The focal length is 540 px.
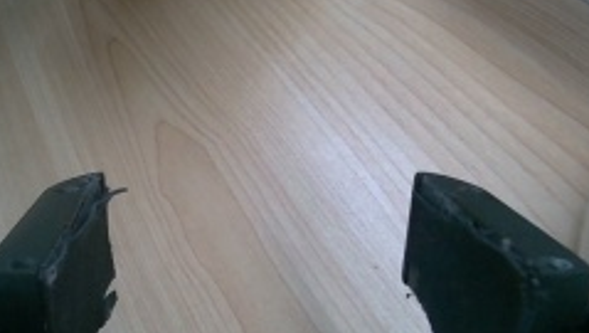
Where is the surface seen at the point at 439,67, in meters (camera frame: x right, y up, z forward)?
(0.054, 0.037, 0.215)

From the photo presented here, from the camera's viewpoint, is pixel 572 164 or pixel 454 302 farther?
pixel 572 164

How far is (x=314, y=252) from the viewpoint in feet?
0.59

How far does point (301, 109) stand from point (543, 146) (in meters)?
0.08

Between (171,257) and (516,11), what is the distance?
16.3 cm

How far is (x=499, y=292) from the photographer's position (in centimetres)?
7.8

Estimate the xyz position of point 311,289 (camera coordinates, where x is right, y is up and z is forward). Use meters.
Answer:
(0.005, -0.040, 0.174)

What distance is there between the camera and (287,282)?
0.18 meters

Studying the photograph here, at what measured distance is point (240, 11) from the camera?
243 millimetres

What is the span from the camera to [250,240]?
0.18 metres

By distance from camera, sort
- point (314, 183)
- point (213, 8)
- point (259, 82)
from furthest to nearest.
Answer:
point (213, 8)
point (259, 82)
point (314, 183)

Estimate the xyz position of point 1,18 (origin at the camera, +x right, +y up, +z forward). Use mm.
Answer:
(-154, 78, 263)

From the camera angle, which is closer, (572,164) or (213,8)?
(572,164)

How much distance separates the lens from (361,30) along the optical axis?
228 millimetres

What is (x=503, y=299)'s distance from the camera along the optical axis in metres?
0.08

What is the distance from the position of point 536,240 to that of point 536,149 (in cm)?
12.4

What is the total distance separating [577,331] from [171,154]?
0.524 feet

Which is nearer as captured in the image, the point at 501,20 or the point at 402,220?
the point at 402,220

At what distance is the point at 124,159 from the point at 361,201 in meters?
0.09

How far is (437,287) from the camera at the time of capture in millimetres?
95

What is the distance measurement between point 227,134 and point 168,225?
43 mm

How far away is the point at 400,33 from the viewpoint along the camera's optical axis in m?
0.23

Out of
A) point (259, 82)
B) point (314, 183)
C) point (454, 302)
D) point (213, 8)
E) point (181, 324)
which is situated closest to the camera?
point (454, 302)
